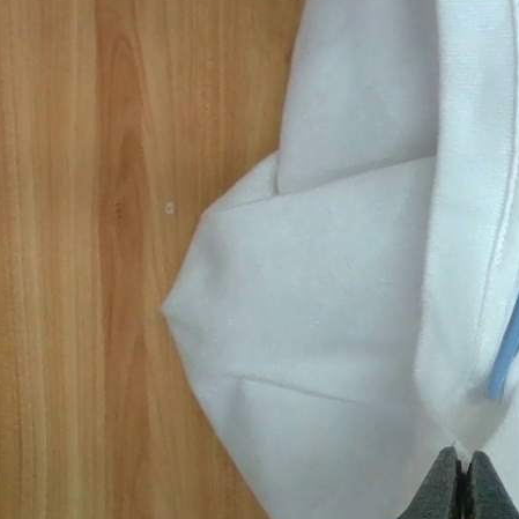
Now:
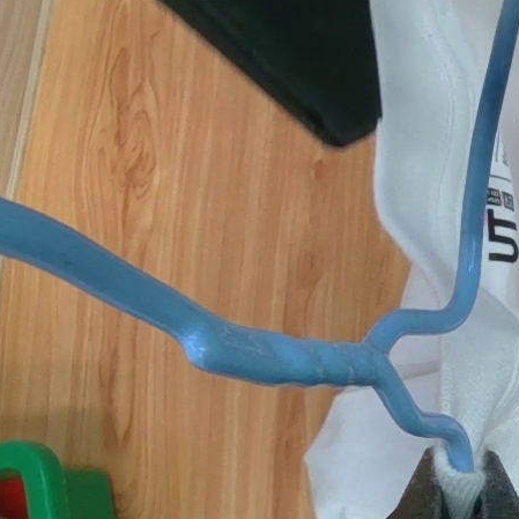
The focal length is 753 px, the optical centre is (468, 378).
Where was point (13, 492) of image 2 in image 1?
out of view
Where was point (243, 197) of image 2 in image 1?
out of view
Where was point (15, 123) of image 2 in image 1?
out of view
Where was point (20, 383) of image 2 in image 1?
out of view
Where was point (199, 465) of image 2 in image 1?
out of view
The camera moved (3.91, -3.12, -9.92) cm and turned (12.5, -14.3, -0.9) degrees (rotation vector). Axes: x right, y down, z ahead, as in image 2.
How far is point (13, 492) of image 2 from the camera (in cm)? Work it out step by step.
In image 1: out of view, so can't triangulate
Depth: about 34.1 cm
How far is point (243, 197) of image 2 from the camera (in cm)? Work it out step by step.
In image 1: out of view, so can't triangulate
Depth: about 37.3 cm
